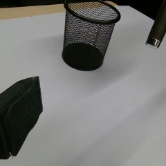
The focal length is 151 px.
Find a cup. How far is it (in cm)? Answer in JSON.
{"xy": [90, 34], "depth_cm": 22.7}
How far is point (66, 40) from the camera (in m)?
0.252
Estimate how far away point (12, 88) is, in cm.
7.5
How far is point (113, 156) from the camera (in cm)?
18.5
